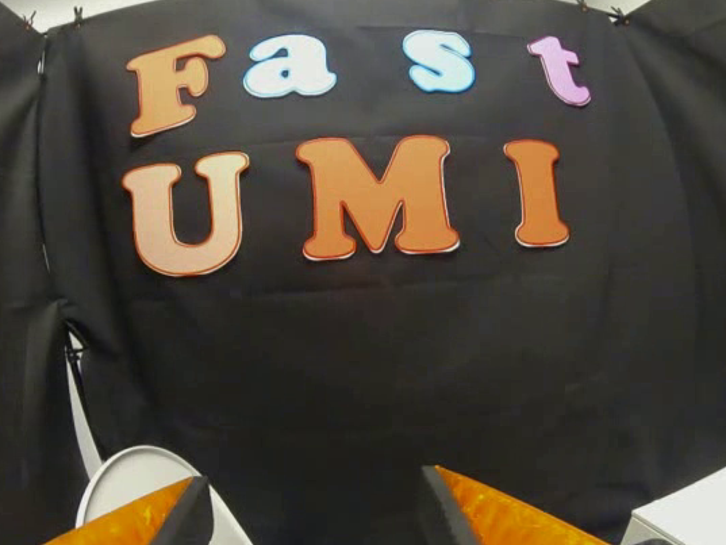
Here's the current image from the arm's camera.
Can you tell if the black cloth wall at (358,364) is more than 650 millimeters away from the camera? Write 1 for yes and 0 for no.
1

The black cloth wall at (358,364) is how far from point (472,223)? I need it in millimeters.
457 millimeters.

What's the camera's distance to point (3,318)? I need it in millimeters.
763 millimeters.

